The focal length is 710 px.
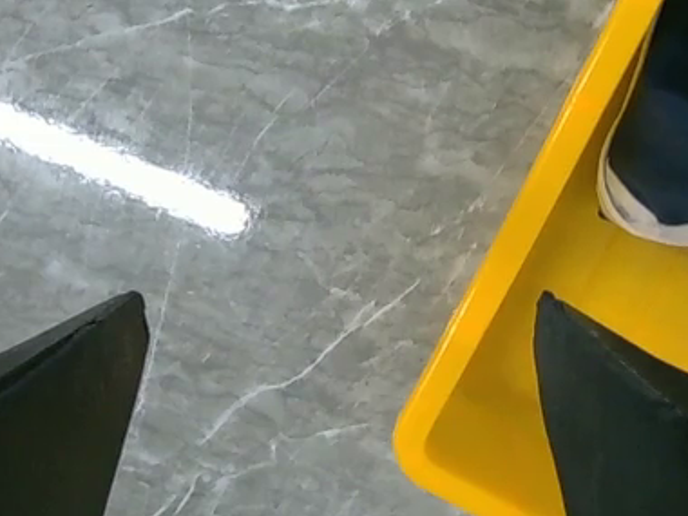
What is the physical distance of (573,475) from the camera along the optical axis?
12.1 centimetres

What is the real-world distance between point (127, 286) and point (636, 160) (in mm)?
226

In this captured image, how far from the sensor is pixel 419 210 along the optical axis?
30.0 centimetres

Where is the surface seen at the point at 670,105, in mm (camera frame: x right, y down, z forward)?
(108, -50, 228)

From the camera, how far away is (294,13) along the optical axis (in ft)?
0.955

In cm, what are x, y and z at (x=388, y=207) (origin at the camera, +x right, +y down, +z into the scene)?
(1.9, -2.2, 30.2)

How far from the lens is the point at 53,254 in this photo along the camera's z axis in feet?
1.103

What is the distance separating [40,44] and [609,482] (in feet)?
0.990

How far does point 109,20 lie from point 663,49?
0.736 ft

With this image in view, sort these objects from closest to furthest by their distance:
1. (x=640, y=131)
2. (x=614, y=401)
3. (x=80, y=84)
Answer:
(x=614, y=401) < (x=640, y=131) < (x=80, y=84)

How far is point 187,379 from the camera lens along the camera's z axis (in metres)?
0.338

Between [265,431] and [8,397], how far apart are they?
249mm

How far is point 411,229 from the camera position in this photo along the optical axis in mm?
302

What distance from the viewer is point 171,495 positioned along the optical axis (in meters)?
0.354

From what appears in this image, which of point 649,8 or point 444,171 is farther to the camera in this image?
point 444,171

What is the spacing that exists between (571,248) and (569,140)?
0.246 ft

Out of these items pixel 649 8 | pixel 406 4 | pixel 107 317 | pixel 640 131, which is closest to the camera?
pixel 107 317

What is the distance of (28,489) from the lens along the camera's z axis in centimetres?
10.2

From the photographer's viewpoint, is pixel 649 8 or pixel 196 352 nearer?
pixel 649 8

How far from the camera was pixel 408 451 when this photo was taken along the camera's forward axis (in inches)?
10.21

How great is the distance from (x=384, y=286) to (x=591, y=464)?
0.658ft

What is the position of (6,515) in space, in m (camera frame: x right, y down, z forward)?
(-0.044, 0.034, 0.096)

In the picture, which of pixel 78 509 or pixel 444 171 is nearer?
pixel 78 509
